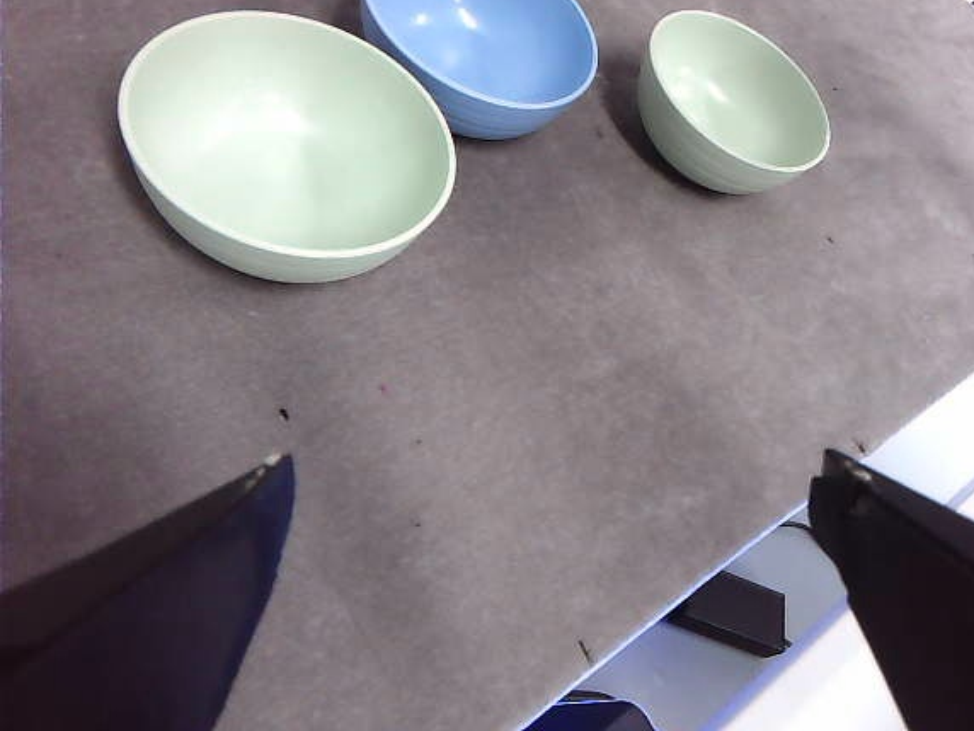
Q: Need to align with the pale green bowl at (293, 152): what's my horizontal and vertical correction?
A: left by 13.1 cm; up by 1.6 cm
Q: Need to align with the blue bowl at (494, 36): what's my horizontal and vertical correction?
A: left by 4.0 cm; up by 7.0 cm
Q: What forward advance puts the fingertips level with the blue bowl at (494, 36)?
A: 40.9 cm
Q: tcp to the pale green bowl at (293, 152) along the approach axis, how far
A: 27.7 cm
